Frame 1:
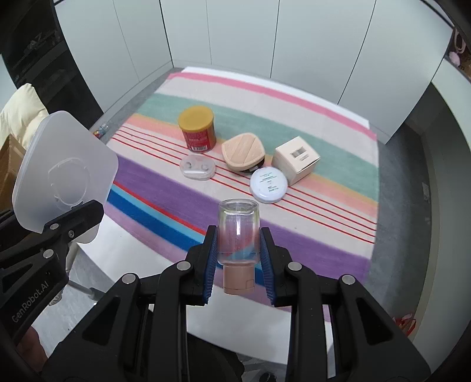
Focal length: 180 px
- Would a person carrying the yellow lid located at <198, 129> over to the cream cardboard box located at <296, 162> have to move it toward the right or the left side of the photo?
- right
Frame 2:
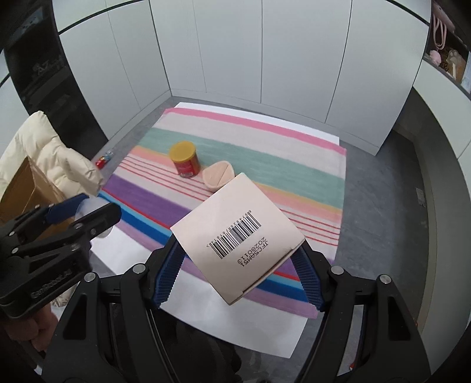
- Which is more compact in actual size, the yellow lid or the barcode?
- the barcode
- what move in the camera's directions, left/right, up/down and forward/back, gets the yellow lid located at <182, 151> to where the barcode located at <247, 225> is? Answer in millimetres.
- right 116 mm, then down 91 mm, then back 270 mm
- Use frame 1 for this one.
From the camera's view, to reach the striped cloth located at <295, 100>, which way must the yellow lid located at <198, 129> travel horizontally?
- right
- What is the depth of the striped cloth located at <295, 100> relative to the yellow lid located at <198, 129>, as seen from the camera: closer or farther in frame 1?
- farther
